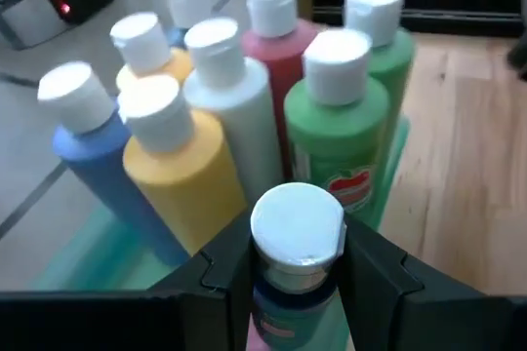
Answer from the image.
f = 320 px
**Find the depth of the pink-labelled bottle near (279, 37). Tell me briefly.**
Depth: 18.4 centimeters.

**Tell me the width of the white cap near (71, 91) in the real world. Tell me briefly.**
roughly 2.4 centimeters

**From the camera, how far is the white cap near (71, 91)? Tell me briefly.**
I'd say 14.0 centimeters.

**Camera distance of the blue bottle near (91, 137)? Tell me briefly.**
Somewhere near 15.5 centimeters.

**How long is the white cap near (71, 91) from one end to the other? Tell me briefly.**
About 3.3 centimeters.

